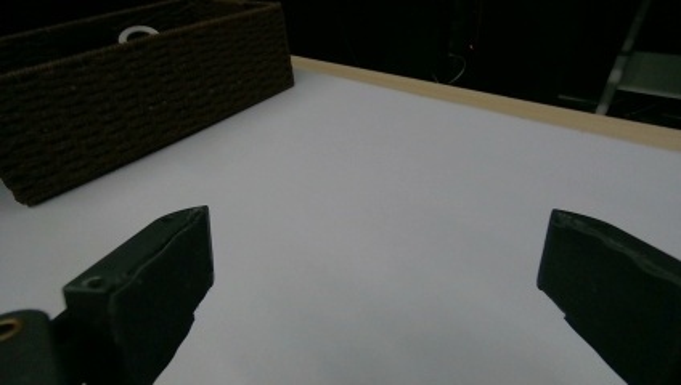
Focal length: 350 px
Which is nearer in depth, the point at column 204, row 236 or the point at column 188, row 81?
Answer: The point at column 204, row 236.
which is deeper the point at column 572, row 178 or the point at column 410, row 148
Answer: The point at column 410, row 148.
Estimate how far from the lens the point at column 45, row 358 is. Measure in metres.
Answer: About 0.047 meters.
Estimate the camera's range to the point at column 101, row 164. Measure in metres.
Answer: About 0.396 meters.
